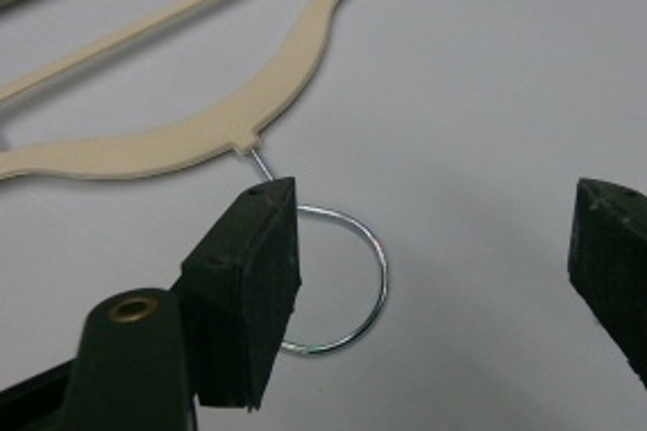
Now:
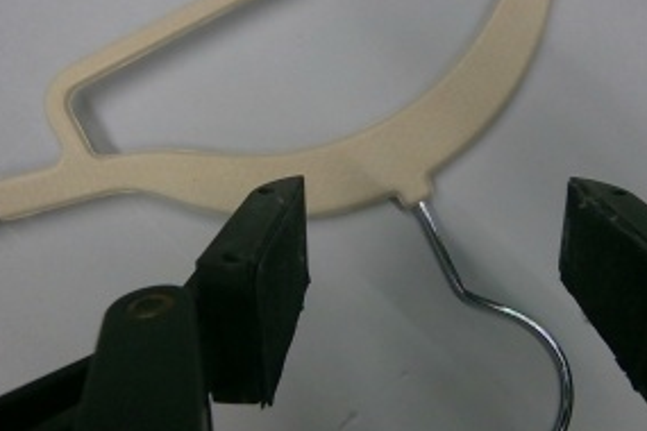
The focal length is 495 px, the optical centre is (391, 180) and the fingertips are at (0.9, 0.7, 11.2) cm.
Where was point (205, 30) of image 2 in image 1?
[87, 69]
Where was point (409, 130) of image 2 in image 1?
[238, 105]
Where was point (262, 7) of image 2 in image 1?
[130, 52]
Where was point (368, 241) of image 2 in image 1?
[214, 186]
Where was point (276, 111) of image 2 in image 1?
[141, 108]
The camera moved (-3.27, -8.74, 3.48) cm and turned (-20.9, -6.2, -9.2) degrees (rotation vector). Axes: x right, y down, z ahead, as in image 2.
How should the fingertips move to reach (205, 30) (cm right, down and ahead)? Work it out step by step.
In image 1: (87, 69)
Lens distortion: small
With the camera's turn undone = (87, 69) rotated by (20.9, 6.2, 9.2) degrees = (148, -186)
Disparity in y = -186 - 30 = -216 px
Pixels from centre = -186 - 180 = -366 px
Depth = (focal length * move down - pixels from centre * move ahead) / disparity = (495 * (-8.74) - (-366) * 3.48) / (-216) = (-4326.3 - (-1273.68)) / (-216) = -3052.62 / (-216) = 14.1 cm
Right of the camera = (x - centre x) * depth / focal length = (205 - 391) * 14.1 / 495 = -5.3 cm
Down from the camera = (y - centre y) * depth / focal length = (30 - 180) * 14.1 / 495 = -4.3 cm
From the fingertips = (right, down, depth) - fingertips = (-5.3, -4.3, 14.1) - (0.9, 0.7, 11.2) = (-6.2, -5.0, 2.9) cm
Would closing now pinch that exact spot? no
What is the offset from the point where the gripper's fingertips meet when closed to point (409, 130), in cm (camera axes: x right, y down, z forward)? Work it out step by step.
In image 1: (238, 105)
Lens distortion: small
With the camera's turn undone = (238, 105) rotated by (20.9, 6.2, 9.2) degrees = (309, -118)
Disparity in y = -118 - 130 = -248 px
Pixels from centre = -118 - 180 = -298 px
Depth = (focal length * move down - pixels from centre * move ahead) / disparity = (495 * (-8.74) - (-298) * 3.48) / (-248) = (-4326.3 - (-1037.04)) / (-248) = -3289.26 / (-248) = 13.3 cm
Right of the camera = (x - centre x) * depth / focal length = (409 - 391) * 13.3 / 495 = 0.5 cm
Down from the camera = (y - centre y) * depth / focal length = (130 - 180) * 13.3 / 495 = -1.3 cm
From the fingertips = (right, down, depth) - fingertips = (0.5, -1.3, 13.3) - (0.9, 0.7, 11.2) = (-0.4, -2.0, 2.1) cm
Would closing now pinch that exact spot? no
